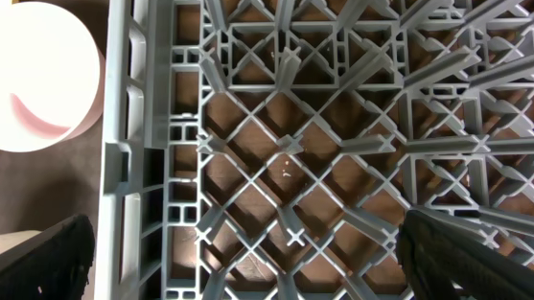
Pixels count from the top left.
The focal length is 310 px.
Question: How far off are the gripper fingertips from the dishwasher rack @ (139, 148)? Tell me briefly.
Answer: My estimate: 0.142 m.

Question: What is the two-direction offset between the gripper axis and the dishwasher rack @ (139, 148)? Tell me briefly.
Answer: Move the gripper 0.071 m left and 0.033 m down.

